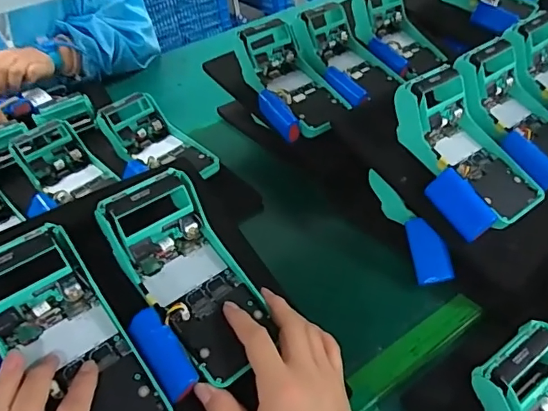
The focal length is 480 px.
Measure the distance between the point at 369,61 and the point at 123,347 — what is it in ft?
1.68

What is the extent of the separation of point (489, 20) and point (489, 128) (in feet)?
1.14

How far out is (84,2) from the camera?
894 mm

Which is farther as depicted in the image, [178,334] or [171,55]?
[171,55]

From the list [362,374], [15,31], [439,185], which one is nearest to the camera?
[362,374]

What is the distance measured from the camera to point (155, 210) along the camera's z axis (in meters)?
0.41

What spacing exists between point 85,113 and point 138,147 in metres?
0.13

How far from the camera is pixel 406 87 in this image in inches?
18.74

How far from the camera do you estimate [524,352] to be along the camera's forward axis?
347mm

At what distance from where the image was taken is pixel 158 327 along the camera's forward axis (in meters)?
0.37

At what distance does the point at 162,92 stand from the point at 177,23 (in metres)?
1.66

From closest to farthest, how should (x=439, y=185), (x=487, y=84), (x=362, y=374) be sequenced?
(x=362, y=374)
(x=439, y=185)
(x=487, y=84)

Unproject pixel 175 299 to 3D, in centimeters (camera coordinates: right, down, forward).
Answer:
(-8.0, 7.7, 39.8)

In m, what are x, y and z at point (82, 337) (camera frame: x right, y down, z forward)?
(-0.145, 0.101, 0.375)

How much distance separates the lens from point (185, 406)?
0.36 meters

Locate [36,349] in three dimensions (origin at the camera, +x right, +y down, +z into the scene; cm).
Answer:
(-17.6, 10.7, 36.7)

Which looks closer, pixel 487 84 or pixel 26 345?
pixel 26 345

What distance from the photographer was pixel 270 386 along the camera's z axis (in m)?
0.35

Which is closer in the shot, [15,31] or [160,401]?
[160,401]

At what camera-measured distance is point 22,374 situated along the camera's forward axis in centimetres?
33.7

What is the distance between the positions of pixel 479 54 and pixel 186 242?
1.208 ft

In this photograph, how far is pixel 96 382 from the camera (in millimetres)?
346

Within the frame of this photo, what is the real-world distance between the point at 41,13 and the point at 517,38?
760 millimetres
